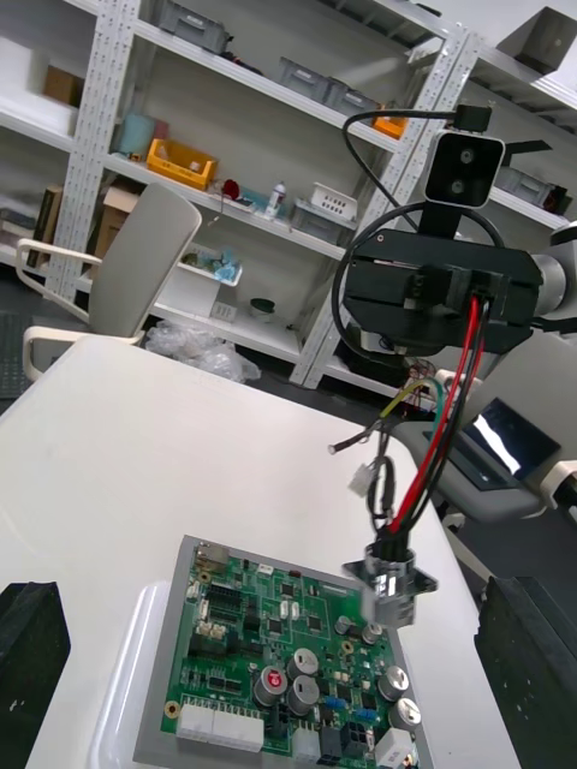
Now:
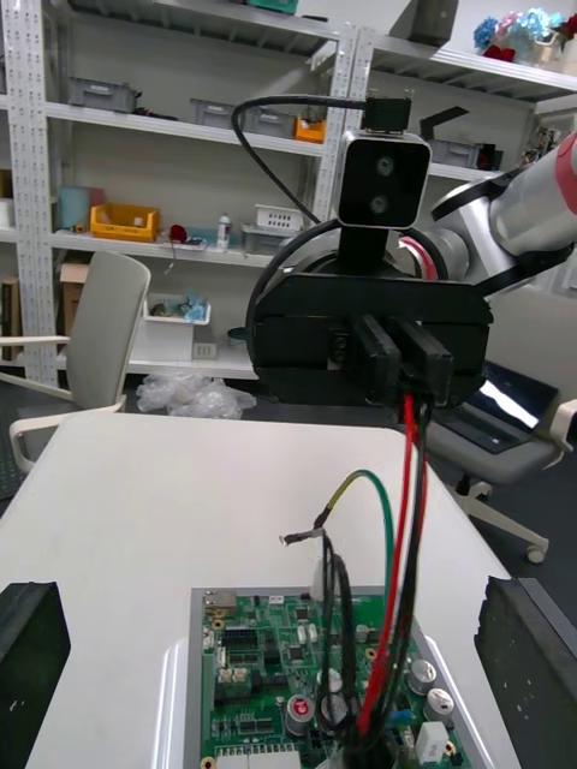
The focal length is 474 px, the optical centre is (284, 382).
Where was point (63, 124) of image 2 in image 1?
[147, 47]
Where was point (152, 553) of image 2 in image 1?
[140, 491]
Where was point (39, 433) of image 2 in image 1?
[51, 344]
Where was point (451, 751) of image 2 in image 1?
[408, 762]
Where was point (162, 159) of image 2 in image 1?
[236, 110]
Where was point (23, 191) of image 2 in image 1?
[91, 103]
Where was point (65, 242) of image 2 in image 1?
[118, 166]
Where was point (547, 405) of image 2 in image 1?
[545, 458]
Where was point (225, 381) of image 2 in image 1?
[236, 347]
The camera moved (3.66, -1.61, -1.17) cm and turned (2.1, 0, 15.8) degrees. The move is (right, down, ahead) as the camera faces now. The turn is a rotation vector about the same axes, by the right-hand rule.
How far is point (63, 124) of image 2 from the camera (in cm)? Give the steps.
In image 1: (147, 47)
Lens distortion: too large to triangulate
Depth by eye: about 248.8 cm
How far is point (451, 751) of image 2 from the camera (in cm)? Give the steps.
In image 1: (408, 762)
Lens distortion: too large to triangulate
Depth by eye: about 30.7 cm
